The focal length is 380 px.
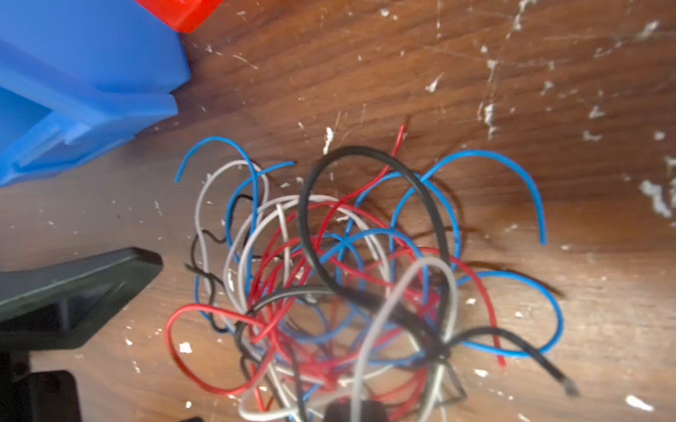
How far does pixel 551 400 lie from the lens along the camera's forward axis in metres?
0.142

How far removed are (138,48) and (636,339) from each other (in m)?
0.220

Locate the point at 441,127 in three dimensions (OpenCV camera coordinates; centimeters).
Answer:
(3.9, -2.9, 14.1)

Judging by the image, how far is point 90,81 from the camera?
149 mm

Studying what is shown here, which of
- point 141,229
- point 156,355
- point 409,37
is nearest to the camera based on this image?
point 409,37

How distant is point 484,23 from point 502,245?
0.072 metres

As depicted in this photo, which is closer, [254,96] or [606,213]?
[606,213]

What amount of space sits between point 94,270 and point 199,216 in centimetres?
9.8

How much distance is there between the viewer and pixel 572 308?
13.2 centimetres

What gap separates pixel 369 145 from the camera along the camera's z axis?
0.158 metres

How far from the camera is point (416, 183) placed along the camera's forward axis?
5.83 inches

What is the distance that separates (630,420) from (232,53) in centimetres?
21.1

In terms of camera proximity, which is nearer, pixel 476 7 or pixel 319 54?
pixel 476 7

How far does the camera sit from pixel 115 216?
27.7 cm

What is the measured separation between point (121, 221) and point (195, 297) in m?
0.085

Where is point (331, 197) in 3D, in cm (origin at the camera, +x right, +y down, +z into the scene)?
(-0.3, -0.6, 17.1)

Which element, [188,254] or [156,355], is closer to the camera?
[188,254]

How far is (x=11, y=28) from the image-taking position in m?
0.129

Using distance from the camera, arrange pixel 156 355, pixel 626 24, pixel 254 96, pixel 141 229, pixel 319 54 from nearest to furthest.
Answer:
pixel 626 24 < pixel 319 54 < pixel 254 96 < pixel 141 229 < pixel 156 355

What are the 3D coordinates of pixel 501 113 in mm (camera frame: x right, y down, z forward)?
(56, -31, 130)

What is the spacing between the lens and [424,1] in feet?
0.445

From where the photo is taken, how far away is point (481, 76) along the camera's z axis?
0.131 m

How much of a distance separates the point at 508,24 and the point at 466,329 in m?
0.104
